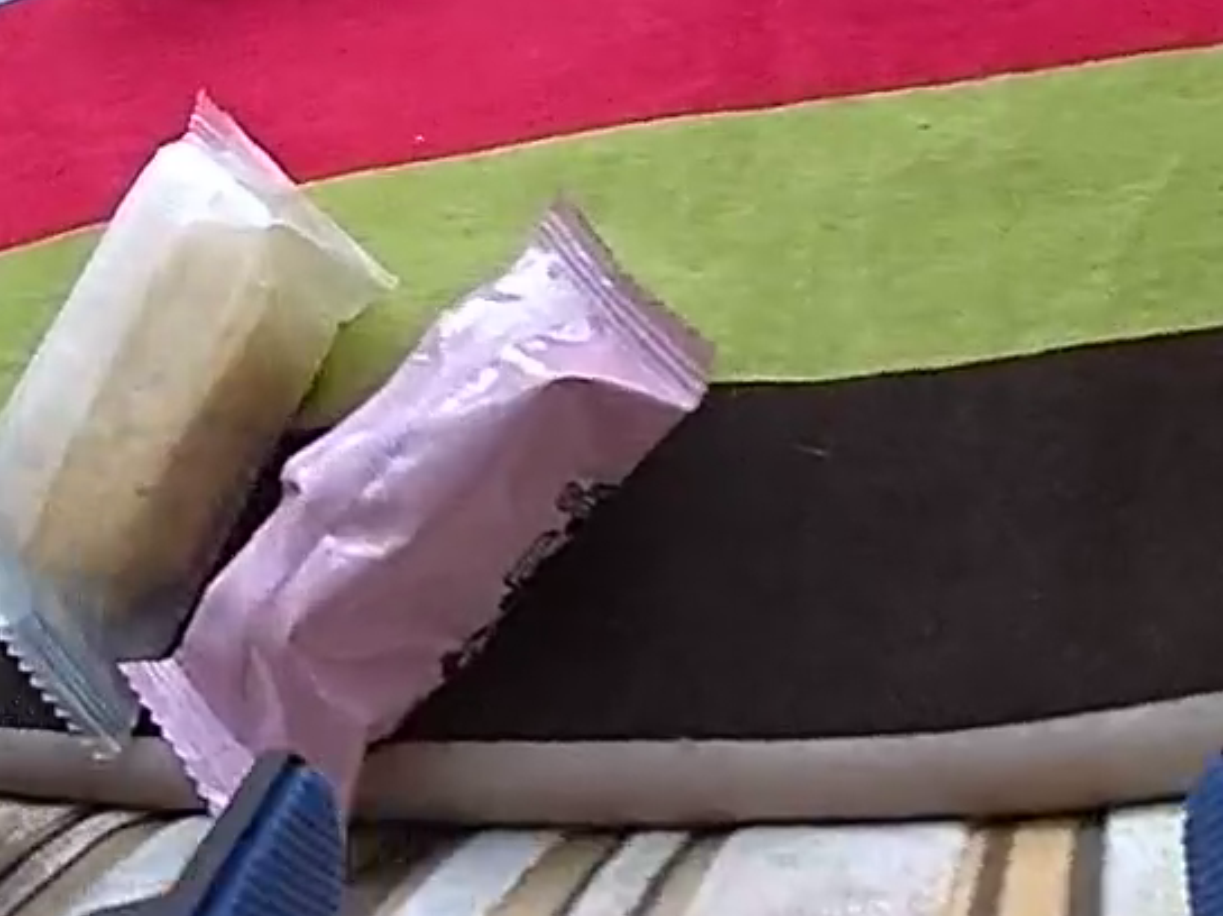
width of the cake packet seen at (416,515) in scene: 31 mm
